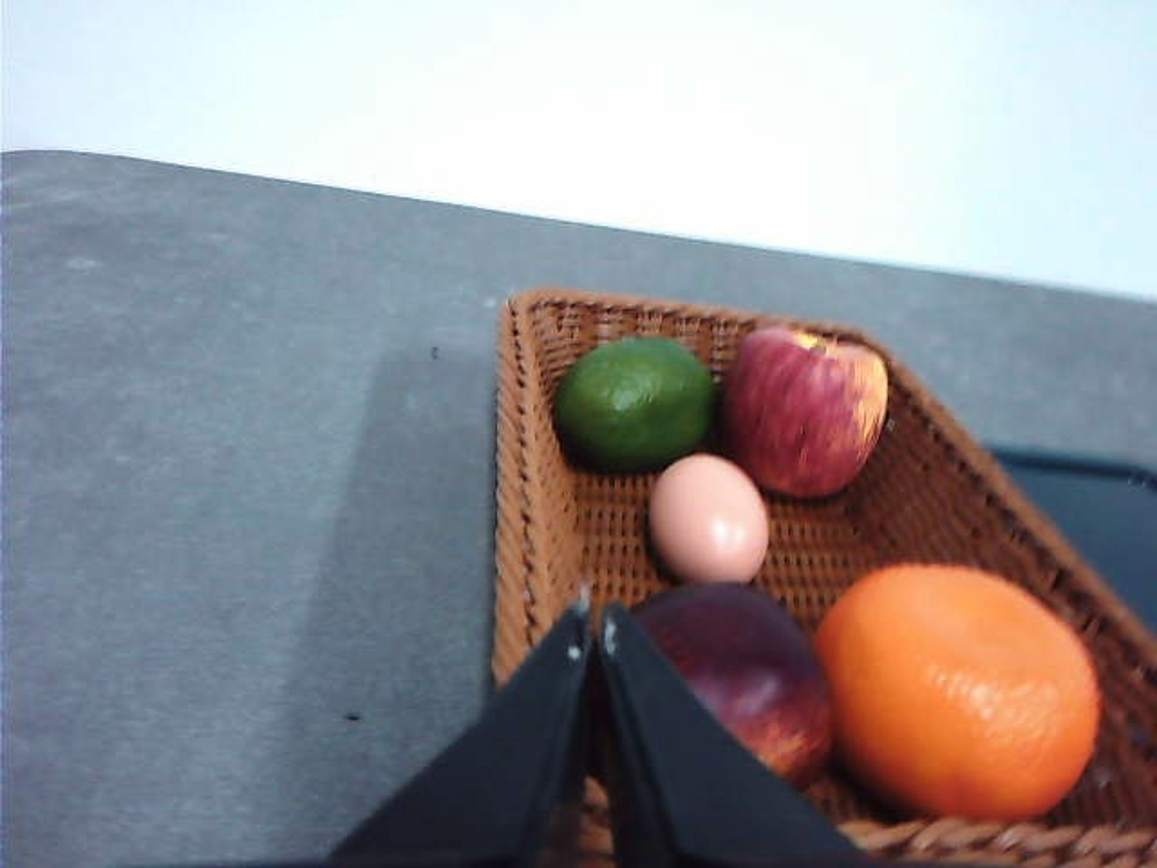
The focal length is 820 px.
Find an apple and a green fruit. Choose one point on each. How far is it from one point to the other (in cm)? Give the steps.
Apple: at (805, 396), depth ~ 34.0 cm
Green fruit: at (637, 398), depth ~ 34.1 cm
Difference across the image ~ 7.0 cm
Depth difference = 34.1 - 34.0 = 0.1 cm
Straight-line distance = sqrt(difference across the image**2 + depth difference**2) = sqrt(7.0**2 + 0.1**2) = 7.0 cm
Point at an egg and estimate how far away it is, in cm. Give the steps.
Pixel: (705, 516)
Edge pixels: (649, 518), (765, 518)
Span in the image = 765 - 649 = 116 px
Physical span ~ 4.2 cm
Distance from the camera = focal length * physical span / span in the image = 820 * 4.2 / 116 = 29.7 cm
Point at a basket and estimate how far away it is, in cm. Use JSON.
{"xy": [933, 498], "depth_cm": 33.8}
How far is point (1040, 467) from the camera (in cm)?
46.6
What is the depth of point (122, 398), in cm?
37.5
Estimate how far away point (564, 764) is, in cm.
9.0
